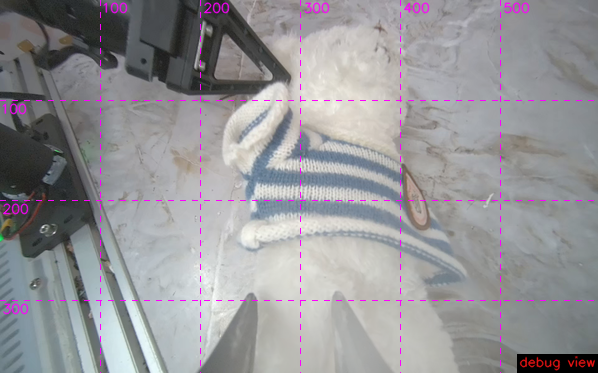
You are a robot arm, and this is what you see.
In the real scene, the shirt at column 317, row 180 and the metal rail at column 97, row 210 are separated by 27.7 centimeters, point to point.
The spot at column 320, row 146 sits 12.3 centimeters from the camera.
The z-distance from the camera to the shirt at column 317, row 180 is 11.1 centimeters.
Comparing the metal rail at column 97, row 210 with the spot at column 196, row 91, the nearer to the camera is the spot at column 196, row 91.
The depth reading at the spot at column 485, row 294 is 17.1 centimeters.
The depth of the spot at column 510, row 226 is 18.8 centimeters.
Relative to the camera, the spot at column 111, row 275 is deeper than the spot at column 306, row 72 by 4.6 centimeters.
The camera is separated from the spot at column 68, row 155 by 27.4 centimeters.
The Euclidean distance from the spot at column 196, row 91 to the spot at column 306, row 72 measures 8.5 centimeters.
